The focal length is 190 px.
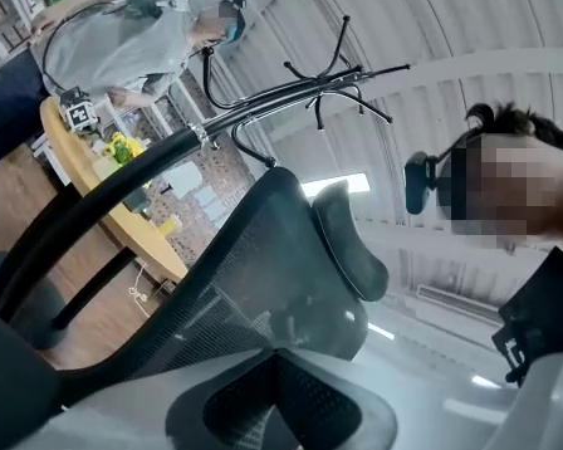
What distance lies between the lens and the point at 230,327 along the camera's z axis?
9.23 inches

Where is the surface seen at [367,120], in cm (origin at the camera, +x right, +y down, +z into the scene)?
(81.5, -101.1, 165.2)

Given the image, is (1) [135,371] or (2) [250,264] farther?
(2) [250,264]

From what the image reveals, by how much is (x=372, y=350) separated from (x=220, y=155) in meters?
4.262

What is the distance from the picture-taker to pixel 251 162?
2.713 metres

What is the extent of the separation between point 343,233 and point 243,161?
257.9 cm

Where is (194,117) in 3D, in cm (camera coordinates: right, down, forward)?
(-104.5, -135.3, 208.6)

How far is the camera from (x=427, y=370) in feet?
7.046

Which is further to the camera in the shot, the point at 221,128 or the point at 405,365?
the point at 405,365

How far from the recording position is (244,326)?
0.817 ft

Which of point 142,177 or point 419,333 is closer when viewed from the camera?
point 142,177

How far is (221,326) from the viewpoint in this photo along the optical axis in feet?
0.741

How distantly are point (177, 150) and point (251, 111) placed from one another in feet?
0.522

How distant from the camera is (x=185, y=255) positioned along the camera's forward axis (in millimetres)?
2287

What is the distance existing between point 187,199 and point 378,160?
2267mm

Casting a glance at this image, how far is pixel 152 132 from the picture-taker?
2018 mm

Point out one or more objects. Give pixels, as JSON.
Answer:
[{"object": "mesh backrest", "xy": [240, 265]}]

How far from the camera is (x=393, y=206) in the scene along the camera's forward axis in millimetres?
1979
